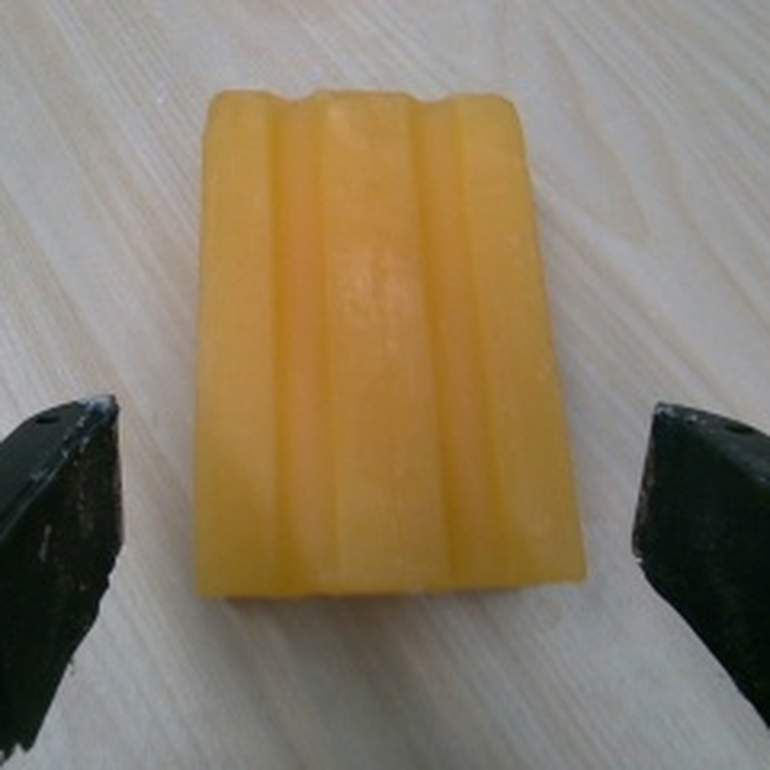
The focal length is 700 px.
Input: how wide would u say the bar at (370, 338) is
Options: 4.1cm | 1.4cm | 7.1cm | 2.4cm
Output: 7.1cm
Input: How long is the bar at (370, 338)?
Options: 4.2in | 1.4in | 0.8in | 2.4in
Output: 4.2in
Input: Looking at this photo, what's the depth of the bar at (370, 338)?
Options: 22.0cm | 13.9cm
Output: 13.9cm
